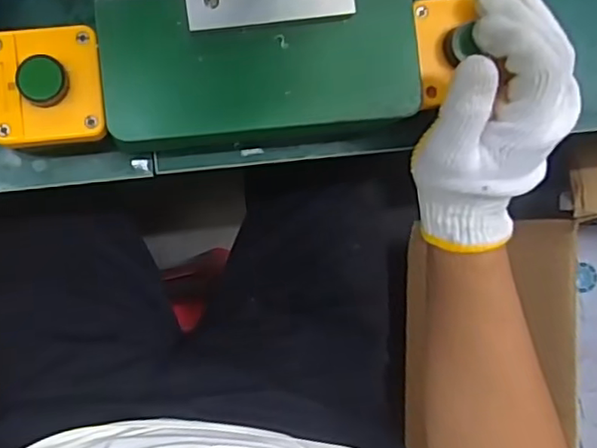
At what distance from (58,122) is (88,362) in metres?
0.272

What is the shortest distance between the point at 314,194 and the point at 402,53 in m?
0.267

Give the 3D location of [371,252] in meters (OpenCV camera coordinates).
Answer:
(0.072, 0.028, 0.655)

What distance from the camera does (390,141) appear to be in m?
0.438

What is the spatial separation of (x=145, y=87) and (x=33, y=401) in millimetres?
325

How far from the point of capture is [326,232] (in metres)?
0.626

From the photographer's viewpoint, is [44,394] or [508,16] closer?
[508,16]

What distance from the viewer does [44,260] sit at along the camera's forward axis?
0.534 meters

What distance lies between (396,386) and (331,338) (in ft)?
0.468

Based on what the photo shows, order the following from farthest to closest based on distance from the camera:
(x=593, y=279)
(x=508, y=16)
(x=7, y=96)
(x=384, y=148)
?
(x=593, y=279) → (x=384, y=148) → (x=508, y=16) → (x=7, y=96)

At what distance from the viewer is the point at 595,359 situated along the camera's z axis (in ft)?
3.741

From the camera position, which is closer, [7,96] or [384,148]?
[7,96]

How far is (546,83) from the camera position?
1.157ft

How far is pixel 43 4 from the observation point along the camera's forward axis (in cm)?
37.4

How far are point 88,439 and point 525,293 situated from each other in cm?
62.1

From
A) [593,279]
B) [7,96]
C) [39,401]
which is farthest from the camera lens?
[593,279]

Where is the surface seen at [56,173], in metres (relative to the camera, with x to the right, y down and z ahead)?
(-0.168, -0.035, 0.382)

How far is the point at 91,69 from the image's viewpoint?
0.329 metres

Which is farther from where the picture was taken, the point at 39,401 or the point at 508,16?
the point at 39,401

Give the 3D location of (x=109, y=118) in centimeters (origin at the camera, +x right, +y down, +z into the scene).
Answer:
(-11.2, -6.3, 32.9)

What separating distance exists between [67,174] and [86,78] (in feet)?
0.274

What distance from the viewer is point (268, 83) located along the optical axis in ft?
1.149

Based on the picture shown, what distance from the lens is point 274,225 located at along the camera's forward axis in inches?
23.69
